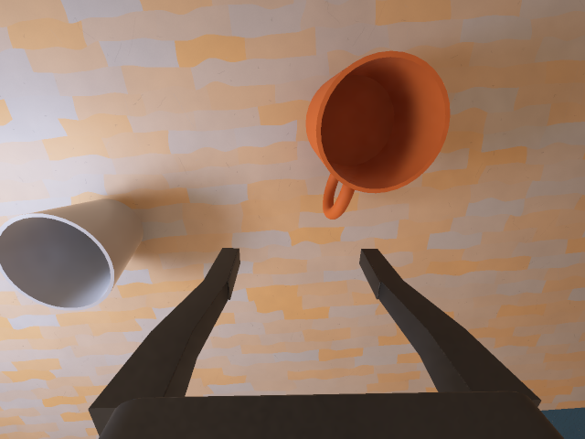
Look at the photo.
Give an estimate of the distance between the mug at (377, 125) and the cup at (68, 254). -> I'd say 12.7 inches.
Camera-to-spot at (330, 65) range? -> 9.1 inches or so.
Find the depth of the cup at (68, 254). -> 10.2 inches from the camera.
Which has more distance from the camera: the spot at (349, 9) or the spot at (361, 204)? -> The spot at (361, 204) is more distant.
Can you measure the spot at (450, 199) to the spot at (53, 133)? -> Approximately 15.5 inches.
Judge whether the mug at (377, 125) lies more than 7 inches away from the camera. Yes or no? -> Yes
